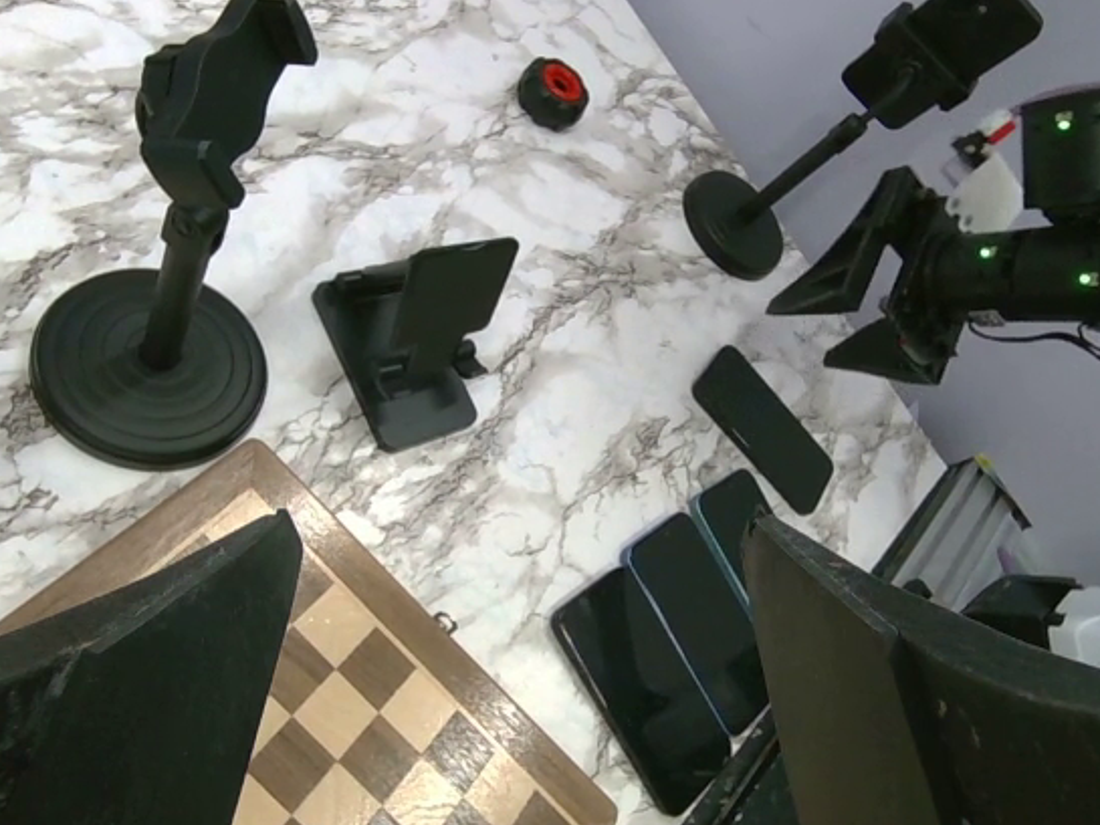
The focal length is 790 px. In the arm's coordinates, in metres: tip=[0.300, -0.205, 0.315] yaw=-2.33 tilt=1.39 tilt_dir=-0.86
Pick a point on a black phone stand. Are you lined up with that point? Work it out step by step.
Black phone stand: at (400, 317)
Going straight down, the gripper lands at: (227, 726)
Error right in the picture ≈ 0.035 m
Error up in the picture ≈ 0.196 m
Picture right, in the arm's axes = (cos(yaw), sin(yaw)) = (cos(-2.33), sin(-2.33)) = (-0.688, -0.725)
Picture up, in the arm's axes = (-sin(yaw), cos(yaw)) = (0.725, -0.688)
Move = error right × picture right + error up × picture up = 0.035 × (-0.688, -0.725) + 0.196 × (0.725, -0.688) = (0.118, -0.160) m
New position = tip + move = (0.300, -0.205) + (0.118, -0.160) = (0.418, -0.365) m
Length of the move = √(0.118² + (-0.160)²) = 0.199 m
Lined up (within 0.02 m)? 0.199 ≥ 0.02, so no
